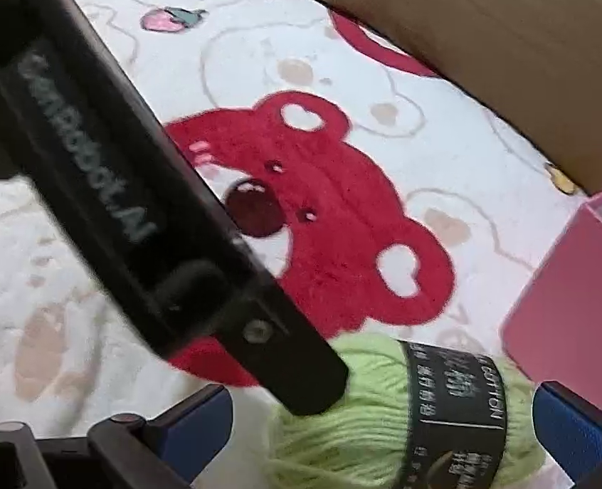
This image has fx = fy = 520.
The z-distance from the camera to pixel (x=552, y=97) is 41.6 cm.
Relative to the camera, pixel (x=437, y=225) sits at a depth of 36.9 cm.
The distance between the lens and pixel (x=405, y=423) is 16.9 cm.
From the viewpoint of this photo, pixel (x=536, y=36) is 41.7 cm away.
